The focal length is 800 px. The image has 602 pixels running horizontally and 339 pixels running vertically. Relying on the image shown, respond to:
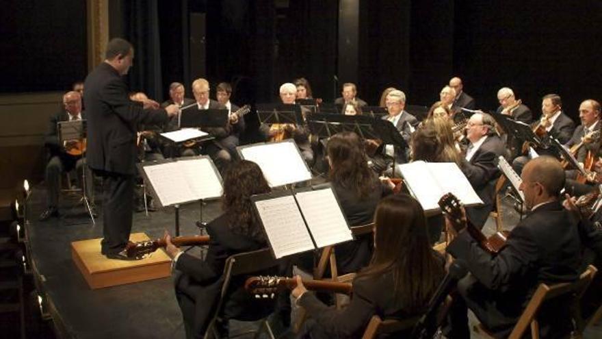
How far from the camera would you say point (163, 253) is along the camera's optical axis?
5871 mm

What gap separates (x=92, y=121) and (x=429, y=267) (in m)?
3.10

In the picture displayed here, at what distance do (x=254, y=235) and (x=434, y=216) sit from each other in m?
1.65

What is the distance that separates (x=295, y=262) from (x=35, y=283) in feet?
7.33

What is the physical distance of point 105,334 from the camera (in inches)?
187

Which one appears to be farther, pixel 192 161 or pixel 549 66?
pixel 549 66

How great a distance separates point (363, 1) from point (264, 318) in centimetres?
817

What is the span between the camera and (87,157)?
555 cm

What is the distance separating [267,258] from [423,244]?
969mm

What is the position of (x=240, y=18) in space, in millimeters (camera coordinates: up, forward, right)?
(2297, 12203, -920)

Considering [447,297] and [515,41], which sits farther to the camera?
[515,41]

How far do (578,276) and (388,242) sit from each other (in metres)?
1.11

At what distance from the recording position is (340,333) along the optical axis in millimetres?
3119

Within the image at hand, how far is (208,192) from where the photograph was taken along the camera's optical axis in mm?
5074

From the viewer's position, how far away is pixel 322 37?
12.3 metres

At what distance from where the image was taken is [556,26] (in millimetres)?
11047

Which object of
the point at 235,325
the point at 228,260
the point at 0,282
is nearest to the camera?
the point at 228,260

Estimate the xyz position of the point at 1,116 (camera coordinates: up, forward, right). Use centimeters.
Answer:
(63, 968, -361)

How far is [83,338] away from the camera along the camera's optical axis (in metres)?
4.68

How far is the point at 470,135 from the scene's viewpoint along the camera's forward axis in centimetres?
626

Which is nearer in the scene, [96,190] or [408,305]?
[408,305]

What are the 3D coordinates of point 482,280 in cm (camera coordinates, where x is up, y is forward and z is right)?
(-50, 359, 81)

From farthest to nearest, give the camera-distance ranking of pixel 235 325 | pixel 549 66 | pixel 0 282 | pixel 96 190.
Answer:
pixel 549 66 → pixel 96 190 → pixel 0 282 → pixel 235 325
